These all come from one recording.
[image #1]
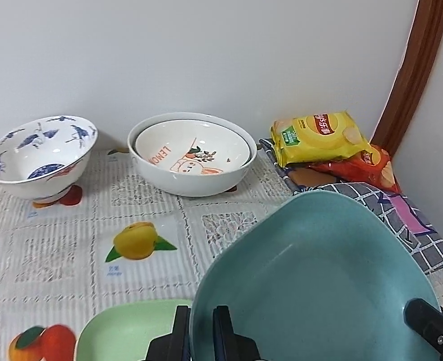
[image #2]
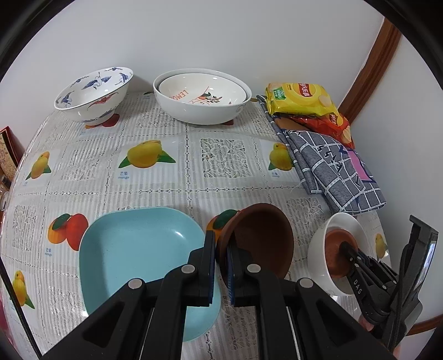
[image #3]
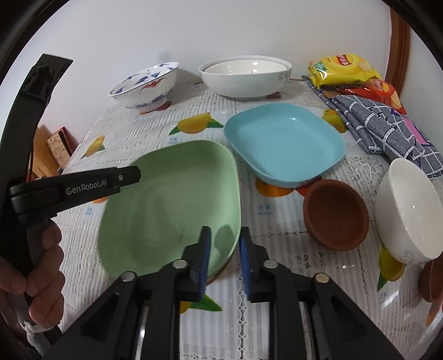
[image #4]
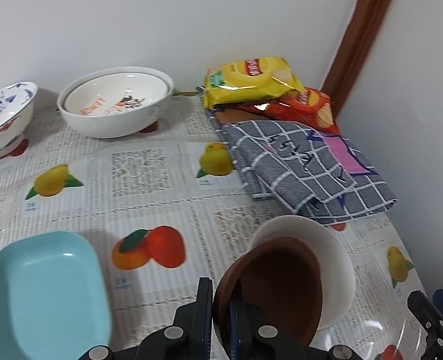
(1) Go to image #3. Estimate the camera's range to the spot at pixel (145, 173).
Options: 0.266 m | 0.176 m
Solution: 0.176 m
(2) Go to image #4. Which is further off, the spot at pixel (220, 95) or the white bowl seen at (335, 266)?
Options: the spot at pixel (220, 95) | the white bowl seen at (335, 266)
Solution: the spot at pixel (220, 95)
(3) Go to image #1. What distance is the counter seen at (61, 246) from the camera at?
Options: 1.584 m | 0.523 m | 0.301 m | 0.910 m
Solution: 0.301 m
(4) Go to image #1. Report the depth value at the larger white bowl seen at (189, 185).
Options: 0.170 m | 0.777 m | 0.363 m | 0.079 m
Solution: 0.363 m
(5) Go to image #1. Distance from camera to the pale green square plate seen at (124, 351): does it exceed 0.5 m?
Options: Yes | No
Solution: No
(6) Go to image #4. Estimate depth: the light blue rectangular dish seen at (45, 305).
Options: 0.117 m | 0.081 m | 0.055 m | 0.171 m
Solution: 0.171 m
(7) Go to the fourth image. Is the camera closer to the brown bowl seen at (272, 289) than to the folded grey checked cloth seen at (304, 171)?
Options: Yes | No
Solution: Yes
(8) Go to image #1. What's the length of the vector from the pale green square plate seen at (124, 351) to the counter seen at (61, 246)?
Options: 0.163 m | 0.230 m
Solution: 0.163 m
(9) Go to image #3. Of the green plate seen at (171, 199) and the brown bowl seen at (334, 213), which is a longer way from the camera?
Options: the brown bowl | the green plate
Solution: the green plate
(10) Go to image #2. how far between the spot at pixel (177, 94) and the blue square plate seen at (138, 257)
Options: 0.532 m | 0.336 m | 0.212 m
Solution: 0.336 m
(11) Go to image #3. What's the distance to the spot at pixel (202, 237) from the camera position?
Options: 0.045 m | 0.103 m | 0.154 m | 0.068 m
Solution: 0.103 m
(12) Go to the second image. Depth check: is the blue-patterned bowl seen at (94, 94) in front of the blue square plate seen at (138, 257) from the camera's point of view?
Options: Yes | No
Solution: No
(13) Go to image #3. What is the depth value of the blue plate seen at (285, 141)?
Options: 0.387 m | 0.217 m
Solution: 0.217 m
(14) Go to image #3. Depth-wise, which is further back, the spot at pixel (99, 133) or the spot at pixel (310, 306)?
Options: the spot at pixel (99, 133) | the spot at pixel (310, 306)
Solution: the spot at pixel (99, 133)
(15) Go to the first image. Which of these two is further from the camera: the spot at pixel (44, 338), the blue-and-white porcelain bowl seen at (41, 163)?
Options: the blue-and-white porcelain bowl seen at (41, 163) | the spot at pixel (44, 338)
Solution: the blue-and-white porcelain bowl seen at (41, 163)
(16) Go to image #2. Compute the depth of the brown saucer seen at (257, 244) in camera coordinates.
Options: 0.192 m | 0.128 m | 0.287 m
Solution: 0.128 m
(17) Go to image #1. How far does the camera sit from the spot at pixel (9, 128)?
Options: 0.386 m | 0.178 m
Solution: 0.386 m
